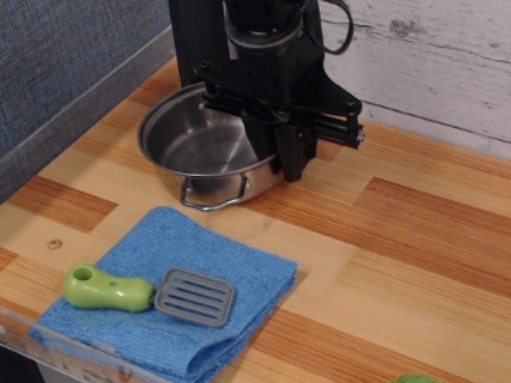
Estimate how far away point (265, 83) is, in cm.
46.4
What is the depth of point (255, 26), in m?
0.433
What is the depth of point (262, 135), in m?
0.496
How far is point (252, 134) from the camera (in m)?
0.498
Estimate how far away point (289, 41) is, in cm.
43.6
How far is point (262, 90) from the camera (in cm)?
46.9
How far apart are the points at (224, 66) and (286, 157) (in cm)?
6.2
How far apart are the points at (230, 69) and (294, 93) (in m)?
0.046
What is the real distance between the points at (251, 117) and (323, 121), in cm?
4.1
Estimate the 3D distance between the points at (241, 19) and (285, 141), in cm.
8.1
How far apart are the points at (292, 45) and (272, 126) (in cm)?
6.5
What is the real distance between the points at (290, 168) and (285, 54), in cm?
8.2
